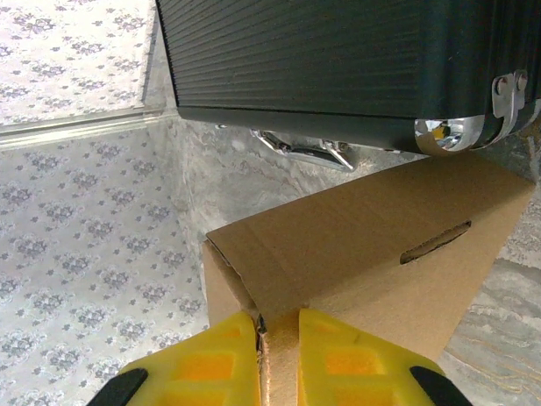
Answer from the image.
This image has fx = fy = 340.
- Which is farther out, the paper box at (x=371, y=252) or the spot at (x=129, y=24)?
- the spot at (x=129, y=24)
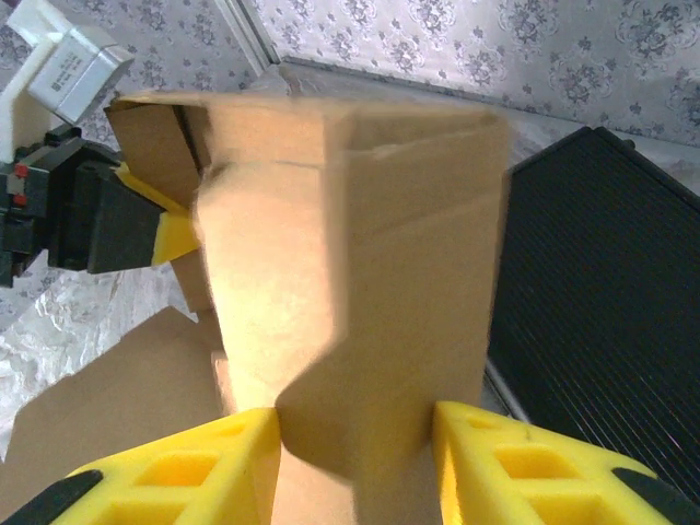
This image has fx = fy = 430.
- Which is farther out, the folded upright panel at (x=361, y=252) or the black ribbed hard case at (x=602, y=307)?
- the black ribbed hard case
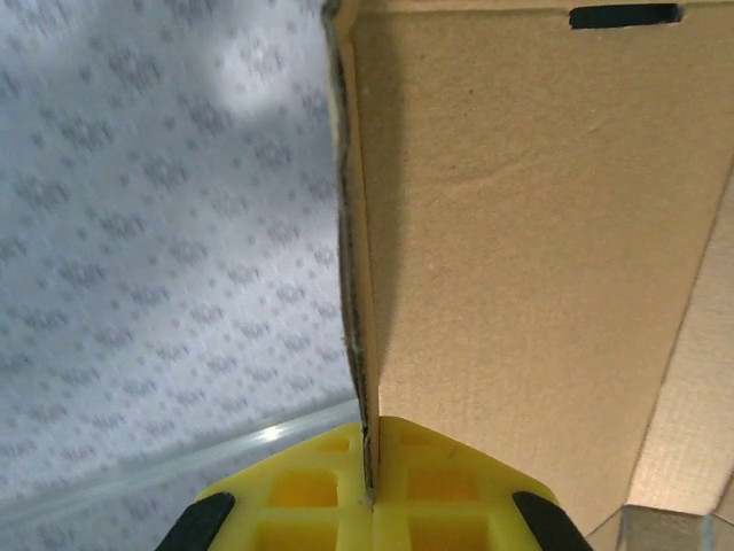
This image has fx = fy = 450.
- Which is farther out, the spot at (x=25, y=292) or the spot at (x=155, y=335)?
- the spot at (x=155, y=335)
